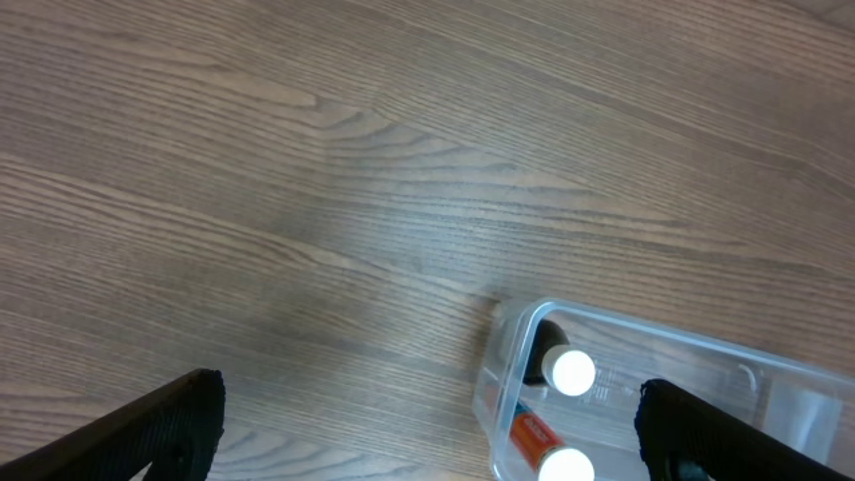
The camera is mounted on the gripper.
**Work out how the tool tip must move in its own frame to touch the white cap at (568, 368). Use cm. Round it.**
Right by 9 cm, down by 12 cm, forward by 15 cm.

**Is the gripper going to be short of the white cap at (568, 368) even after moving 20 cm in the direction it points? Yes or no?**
No.

